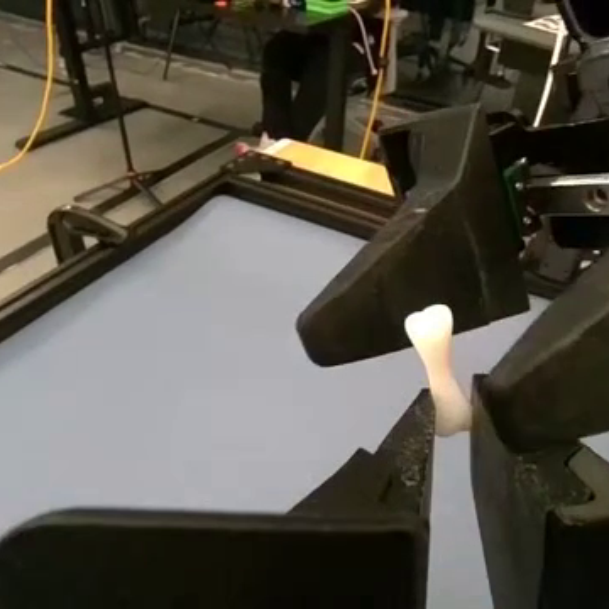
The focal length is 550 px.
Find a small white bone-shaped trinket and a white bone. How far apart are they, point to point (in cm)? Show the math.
Small white bone-shaped trinket: at (437, 359), depth ≈ 10.1 cm
White bone: at (457, 406), depth ≈ 9.8 cm
Offset in the image plane ≈ 0.9 cm
Depth offset = 10.1 - 9.8 = 0.3 cm
Distance = √(offset in the image plane² + depth offset²) = √(0.9² + 0.3²) = 0.9 cm
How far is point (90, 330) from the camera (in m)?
0.428
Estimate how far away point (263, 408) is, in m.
0.386
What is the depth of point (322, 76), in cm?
224.3
